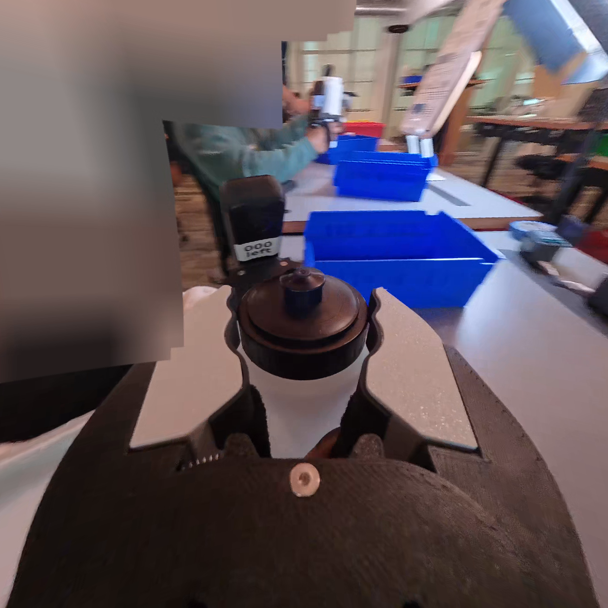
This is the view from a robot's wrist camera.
The depth of the point at (606, 308) is forty-two centimetres.
Given the point at (294, 71) and the point at (203, 238), the farther one from the lens is the point at (294, 71).
The depth of the point at (483, 66) is four hundred fifty-four centimetres.
Measured from the camera, the point at (342, 218) is fifty-three centimetres away.
The distance between the camera and the point at (493, 100) comes out to four hundred sixty-three centimetres.
As the crow flies, the point at (493, 100) to the point at (606, 308) is six hundred thirty-four centimetres.
Looking through the camera, the point at (504, 388) is about thirty-two centimetres away.
